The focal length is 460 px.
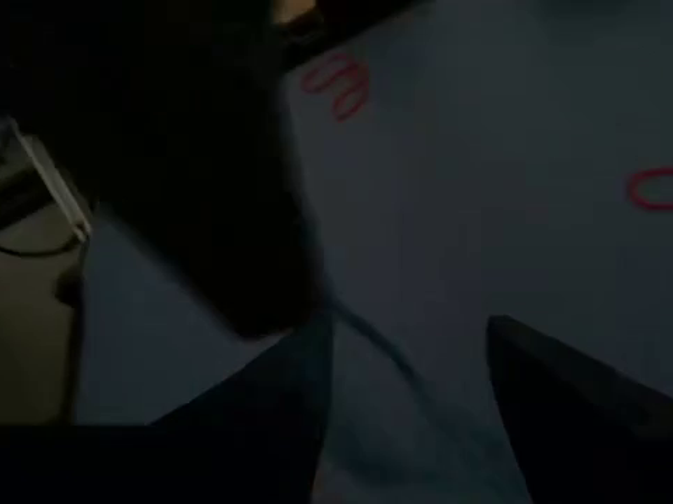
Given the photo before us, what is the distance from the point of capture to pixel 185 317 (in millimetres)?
393

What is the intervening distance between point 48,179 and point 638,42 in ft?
1.943

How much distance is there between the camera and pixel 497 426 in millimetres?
248

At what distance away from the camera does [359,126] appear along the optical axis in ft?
1.440

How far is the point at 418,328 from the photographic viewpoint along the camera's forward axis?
11.82 inches

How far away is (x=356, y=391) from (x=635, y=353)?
0.165 meters

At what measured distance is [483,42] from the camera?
0.436 metres

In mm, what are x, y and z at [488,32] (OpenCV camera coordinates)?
(151, -217, 441)

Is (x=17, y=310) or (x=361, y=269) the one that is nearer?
(x=361, y=269)

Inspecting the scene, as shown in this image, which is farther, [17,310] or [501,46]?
[17,310]

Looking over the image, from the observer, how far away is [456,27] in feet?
1.526

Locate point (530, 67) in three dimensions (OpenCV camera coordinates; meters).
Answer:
(0.172, -0.163, 0.391)

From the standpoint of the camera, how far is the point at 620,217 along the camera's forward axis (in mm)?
284

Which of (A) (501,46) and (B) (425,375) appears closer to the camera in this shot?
(B) (425,375)

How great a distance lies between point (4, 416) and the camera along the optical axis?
1638mm

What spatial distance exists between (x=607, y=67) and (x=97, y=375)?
495 millimetres

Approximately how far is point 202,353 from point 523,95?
33.8cm
